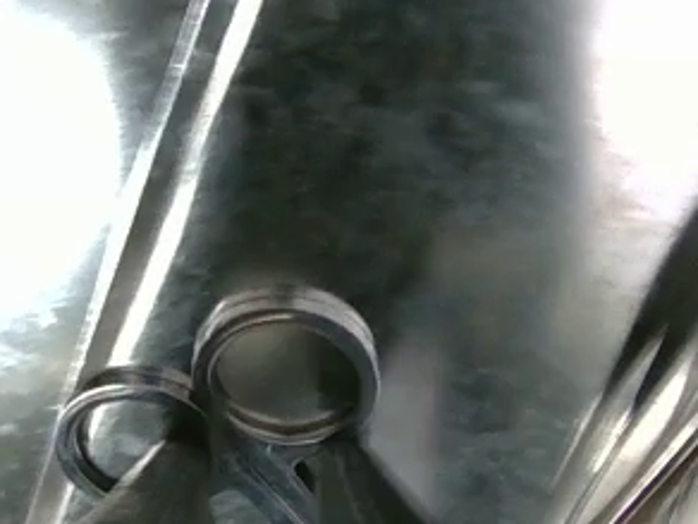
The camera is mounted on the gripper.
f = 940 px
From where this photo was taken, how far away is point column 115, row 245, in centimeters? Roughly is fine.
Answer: 12 cm
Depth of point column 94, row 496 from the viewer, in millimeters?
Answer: 147 mm
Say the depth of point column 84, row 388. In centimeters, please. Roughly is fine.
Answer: 14 cm
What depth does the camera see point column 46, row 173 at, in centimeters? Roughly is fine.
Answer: 12 cm
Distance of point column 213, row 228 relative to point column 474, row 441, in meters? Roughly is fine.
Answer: 0.06 m
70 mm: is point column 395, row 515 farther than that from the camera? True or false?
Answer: true
